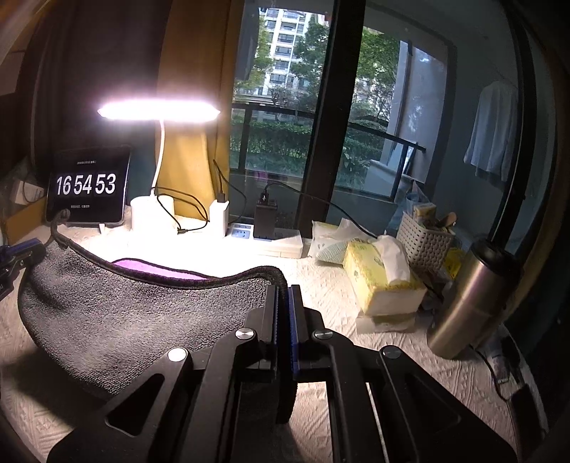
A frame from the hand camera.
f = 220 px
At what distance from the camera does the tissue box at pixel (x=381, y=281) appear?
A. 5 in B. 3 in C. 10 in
C
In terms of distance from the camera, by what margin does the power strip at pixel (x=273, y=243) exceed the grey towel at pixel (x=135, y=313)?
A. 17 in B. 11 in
B
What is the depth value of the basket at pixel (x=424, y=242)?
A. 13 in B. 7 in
A
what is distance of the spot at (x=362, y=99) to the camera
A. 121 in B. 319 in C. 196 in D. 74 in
D
